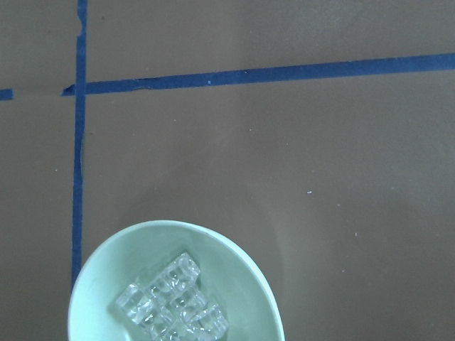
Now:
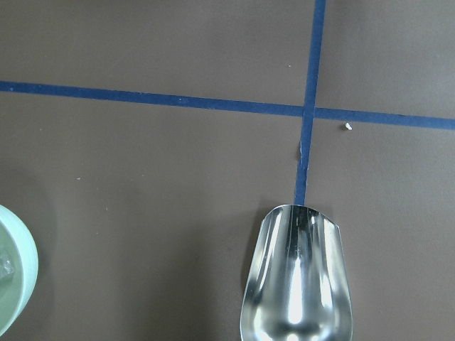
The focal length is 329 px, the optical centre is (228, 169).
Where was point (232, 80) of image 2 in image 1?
out of view
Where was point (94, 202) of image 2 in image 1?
[336, 225]
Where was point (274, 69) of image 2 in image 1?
out of view
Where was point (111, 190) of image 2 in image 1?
[360, 206]
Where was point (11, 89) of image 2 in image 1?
[209, 83]
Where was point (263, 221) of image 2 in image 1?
out of view
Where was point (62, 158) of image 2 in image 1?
[283, 166]
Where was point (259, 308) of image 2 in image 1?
out of view
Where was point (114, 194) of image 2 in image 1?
[367, 211]
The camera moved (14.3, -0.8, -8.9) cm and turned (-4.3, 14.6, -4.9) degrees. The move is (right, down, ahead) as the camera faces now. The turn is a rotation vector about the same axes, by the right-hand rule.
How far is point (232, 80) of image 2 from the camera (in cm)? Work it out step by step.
Match in image 1: out of view, so can't triangulate
Estimated depth ≈ 31.6 cm
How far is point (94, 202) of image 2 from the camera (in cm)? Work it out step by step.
Match in image 1: (336, 225)
Lens distortion: small
Corrected for the turn = (336, 225) rotated by (4.3, -14.6, 4.9) degrees = (244, 203)
Shift in x = 244 − 94 = 150 px
Pixels from centre = 244 − 228 = 16 px
Depth = (focal length × move right − pixels from centre × move ahead) / shift = (329 × 14.3 − 16 × (-8.9)) / 150 = (4704.7 − (-142.4)) / 150 = 4847.1 / 150 = 32.3 cm
